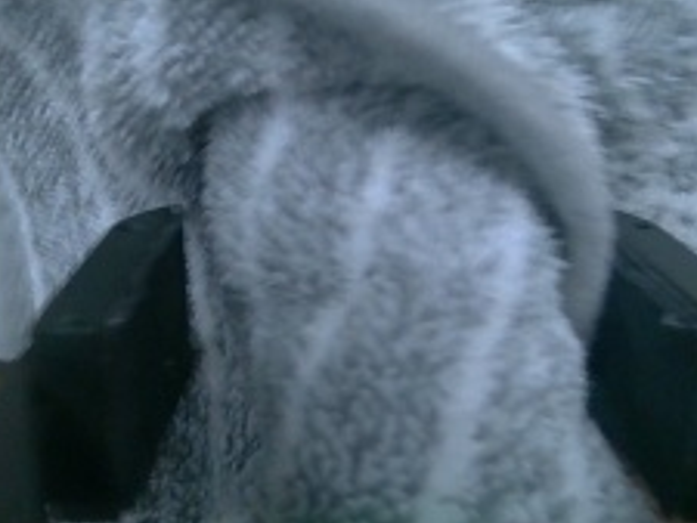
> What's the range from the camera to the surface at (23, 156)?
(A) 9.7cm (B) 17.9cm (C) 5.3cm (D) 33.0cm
A
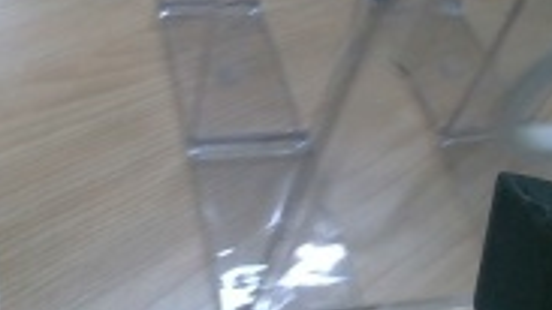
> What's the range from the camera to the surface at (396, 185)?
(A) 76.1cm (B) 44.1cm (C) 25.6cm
C
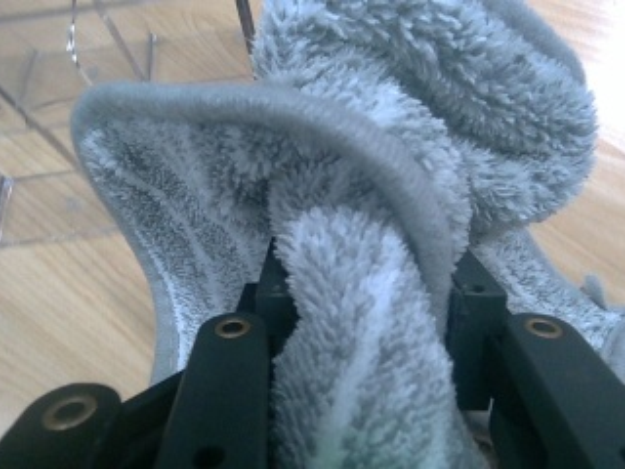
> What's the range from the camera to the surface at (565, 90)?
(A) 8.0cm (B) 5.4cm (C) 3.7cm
A
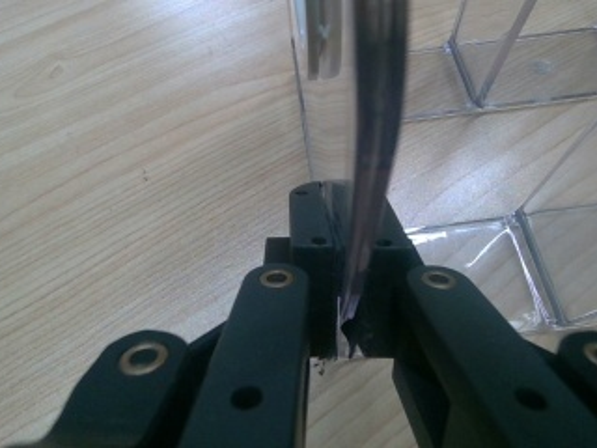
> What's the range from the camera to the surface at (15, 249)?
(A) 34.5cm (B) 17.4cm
B
